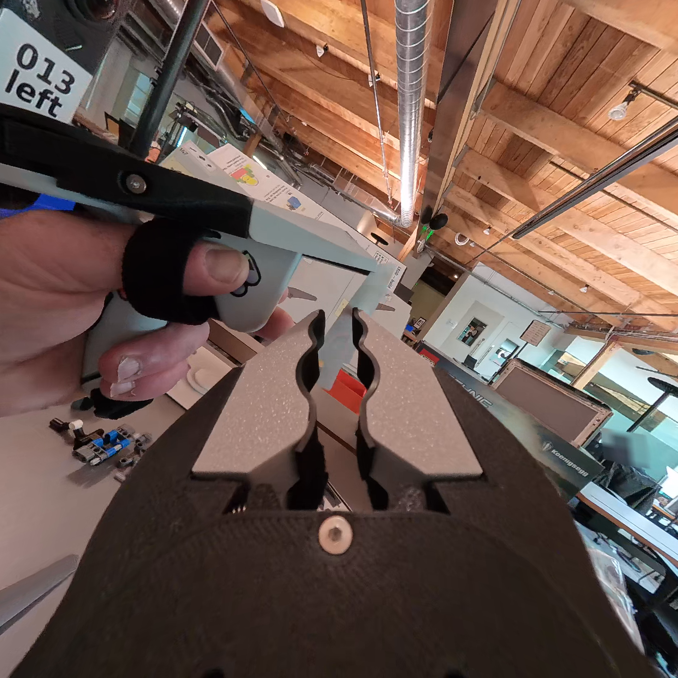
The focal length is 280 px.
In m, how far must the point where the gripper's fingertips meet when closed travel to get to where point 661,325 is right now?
7.290

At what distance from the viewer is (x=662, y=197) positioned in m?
2.709

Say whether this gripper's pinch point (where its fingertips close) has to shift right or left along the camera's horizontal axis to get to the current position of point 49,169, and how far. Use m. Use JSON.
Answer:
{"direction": "left", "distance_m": 0.096}

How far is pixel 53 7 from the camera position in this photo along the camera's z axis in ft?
0.343

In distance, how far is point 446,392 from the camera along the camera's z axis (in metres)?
0.085

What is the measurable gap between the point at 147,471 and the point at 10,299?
0.294 ft

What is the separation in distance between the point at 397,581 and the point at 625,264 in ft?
18.185

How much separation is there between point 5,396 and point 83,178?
97 millimetres

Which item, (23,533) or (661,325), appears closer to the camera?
(23,533)

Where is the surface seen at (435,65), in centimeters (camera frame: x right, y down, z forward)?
(99.6, -282.0, 293.3)

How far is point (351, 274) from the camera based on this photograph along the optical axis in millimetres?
514

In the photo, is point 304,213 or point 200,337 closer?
point 200,337

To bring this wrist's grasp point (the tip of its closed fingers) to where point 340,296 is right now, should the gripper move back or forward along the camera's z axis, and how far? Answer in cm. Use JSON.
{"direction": "forward", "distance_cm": 33.7}

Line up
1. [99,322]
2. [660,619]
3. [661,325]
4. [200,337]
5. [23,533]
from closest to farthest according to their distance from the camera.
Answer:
[99,322] < [200,337] < [23,533] < [660,619] < [661,325]

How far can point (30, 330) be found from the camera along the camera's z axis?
10.6cm

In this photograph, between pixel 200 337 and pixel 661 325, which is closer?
pixel 200 337

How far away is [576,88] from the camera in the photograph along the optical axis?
2.510 meters

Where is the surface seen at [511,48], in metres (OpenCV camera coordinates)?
(1.540, -2.584, 2.534)

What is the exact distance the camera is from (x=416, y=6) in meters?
1.803

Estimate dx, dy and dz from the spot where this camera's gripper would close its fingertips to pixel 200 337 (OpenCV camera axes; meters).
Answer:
(-0.080, 0.014, 0.010)

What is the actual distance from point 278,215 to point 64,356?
11.8cm

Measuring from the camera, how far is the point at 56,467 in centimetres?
26.6

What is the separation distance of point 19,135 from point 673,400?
7570 millimetres

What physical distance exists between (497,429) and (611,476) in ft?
15.432

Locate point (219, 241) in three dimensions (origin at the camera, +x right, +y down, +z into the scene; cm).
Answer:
(-5.1, -4.1, 12.1)

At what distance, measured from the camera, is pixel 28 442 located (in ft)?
0.887

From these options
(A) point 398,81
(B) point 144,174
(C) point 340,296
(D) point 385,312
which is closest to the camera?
(B) point 144,174
